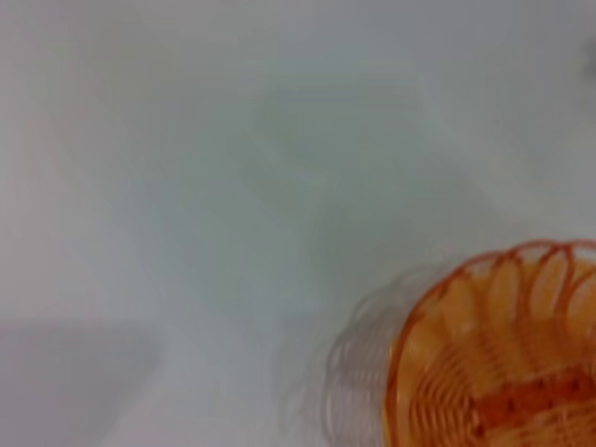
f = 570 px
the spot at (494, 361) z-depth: 27.4 cm
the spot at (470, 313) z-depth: 28.1 cm
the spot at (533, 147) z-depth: 37.2 cm
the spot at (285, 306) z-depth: 28.2 cm
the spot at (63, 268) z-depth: 26.1 cm
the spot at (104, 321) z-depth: 25.6 cm
